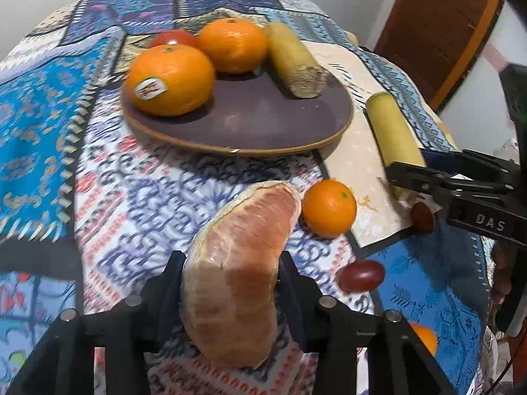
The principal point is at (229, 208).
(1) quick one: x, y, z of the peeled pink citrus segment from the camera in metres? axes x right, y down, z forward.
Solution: (-0.001, 0.030, 0.095)
